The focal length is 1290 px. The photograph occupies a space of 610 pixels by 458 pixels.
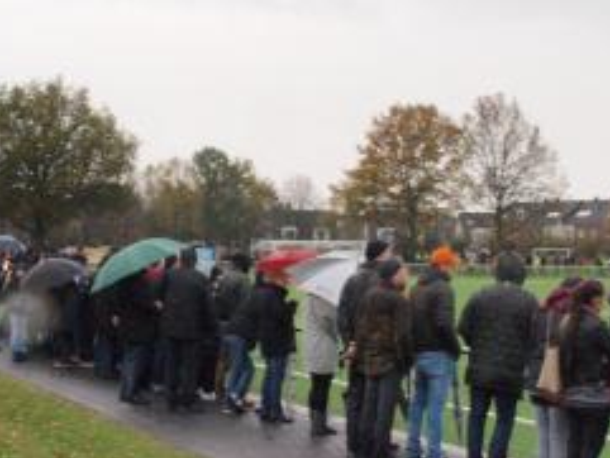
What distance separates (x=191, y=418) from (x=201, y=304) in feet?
4.49

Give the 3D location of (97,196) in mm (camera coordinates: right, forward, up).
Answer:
(-9754, 60415, 1540)

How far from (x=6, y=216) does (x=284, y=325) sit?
157 ft

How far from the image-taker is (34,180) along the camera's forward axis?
59.1 meters

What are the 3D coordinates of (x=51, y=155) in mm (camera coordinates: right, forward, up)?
(-11690, 59342, 3383)

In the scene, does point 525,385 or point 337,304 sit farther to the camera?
point 337,304

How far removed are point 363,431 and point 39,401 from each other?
5.60 meters

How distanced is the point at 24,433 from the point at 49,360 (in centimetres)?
878

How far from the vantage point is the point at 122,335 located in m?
15.8

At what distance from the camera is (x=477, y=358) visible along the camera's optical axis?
1080 centimetres

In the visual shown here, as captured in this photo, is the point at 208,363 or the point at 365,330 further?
the point at 208,363

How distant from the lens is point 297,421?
1486 centimetres

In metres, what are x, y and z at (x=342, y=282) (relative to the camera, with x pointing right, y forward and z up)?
(0.40, 13.71, -0.57)

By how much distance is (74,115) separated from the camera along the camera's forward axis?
197 ft

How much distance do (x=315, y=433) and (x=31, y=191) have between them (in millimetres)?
47248

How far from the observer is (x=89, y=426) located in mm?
13787

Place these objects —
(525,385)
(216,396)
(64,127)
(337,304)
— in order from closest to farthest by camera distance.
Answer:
(525,385) → (337,304) → (216,396) → (64,127)

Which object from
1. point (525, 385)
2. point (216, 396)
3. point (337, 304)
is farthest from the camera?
point (216, 396)

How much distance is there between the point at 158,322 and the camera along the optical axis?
16.3 m

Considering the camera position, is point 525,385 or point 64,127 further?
point 64,127

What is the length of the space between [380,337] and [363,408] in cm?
92

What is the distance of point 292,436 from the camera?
1360 cm

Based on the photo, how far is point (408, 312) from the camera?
448 inches
